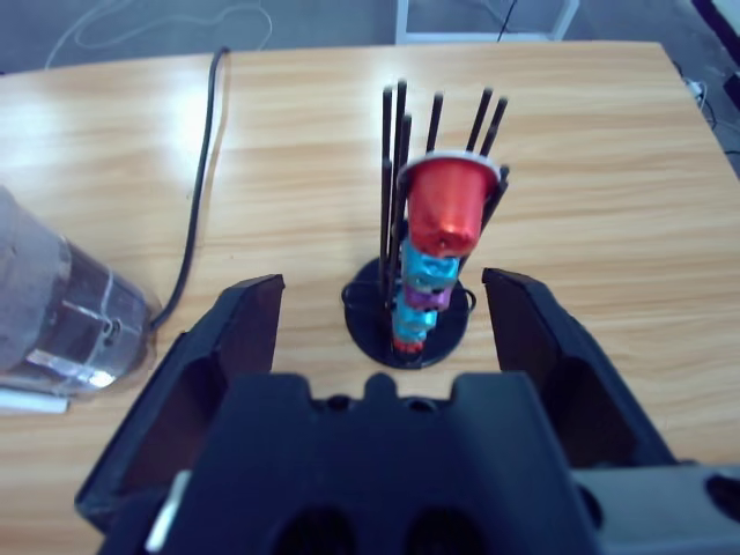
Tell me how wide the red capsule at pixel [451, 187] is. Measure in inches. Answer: Close to 1 inch.
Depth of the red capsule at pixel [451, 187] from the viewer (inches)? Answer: 4 inches.
